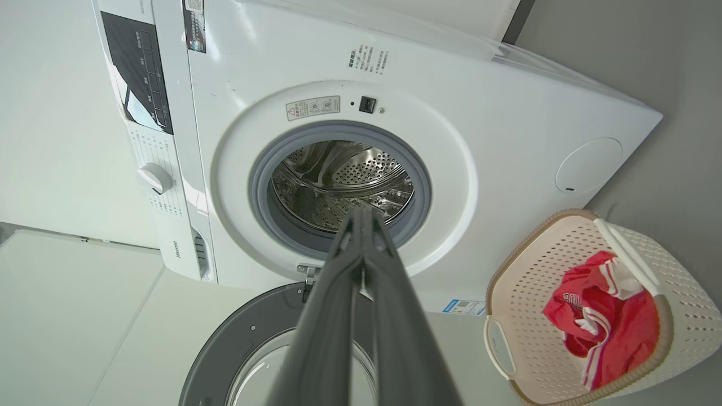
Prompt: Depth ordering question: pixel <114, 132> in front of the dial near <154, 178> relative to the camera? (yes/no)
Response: No.

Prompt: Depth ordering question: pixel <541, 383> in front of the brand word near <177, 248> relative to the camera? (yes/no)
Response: Yes.

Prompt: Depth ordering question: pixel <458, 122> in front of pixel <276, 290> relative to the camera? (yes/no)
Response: Yes.

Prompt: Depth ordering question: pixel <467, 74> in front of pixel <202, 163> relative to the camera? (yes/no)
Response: Yes.

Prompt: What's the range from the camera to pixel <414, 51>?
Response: ~13.9 inches.

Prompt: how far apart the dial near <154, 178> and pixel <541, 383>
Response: ~29.6 inches.

